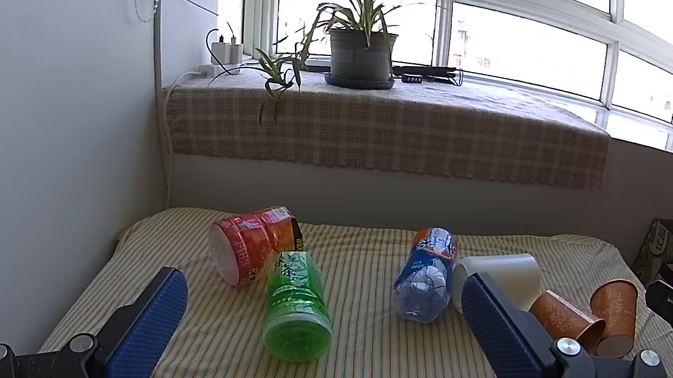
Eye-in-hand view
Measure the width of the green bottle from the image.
roughly 5.5 cm

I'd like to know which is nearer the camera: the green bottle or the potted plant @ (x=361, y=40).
Looks like the green bottle.

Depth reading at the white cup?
The camera is 32.7 cm from the white cup.

